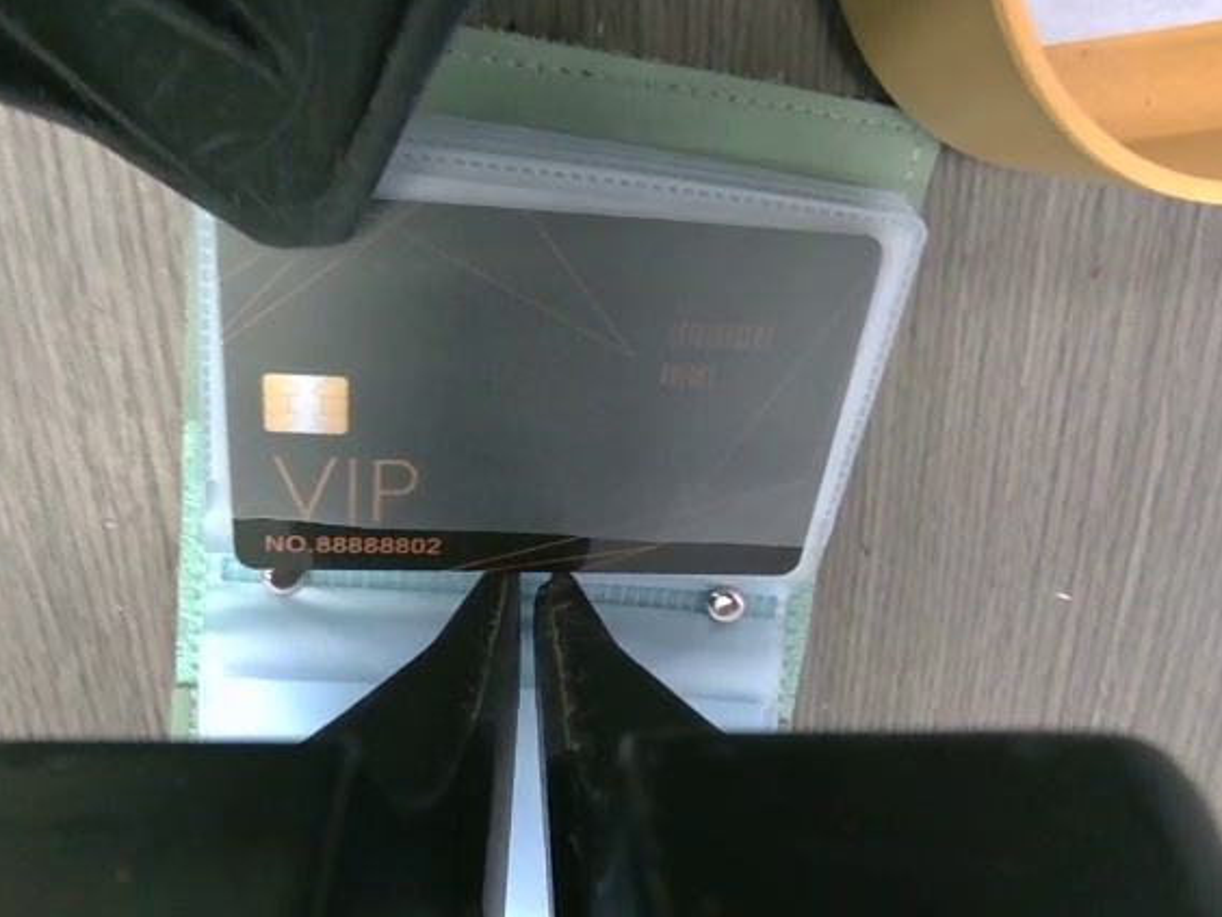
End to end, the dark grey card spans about 8 cm.
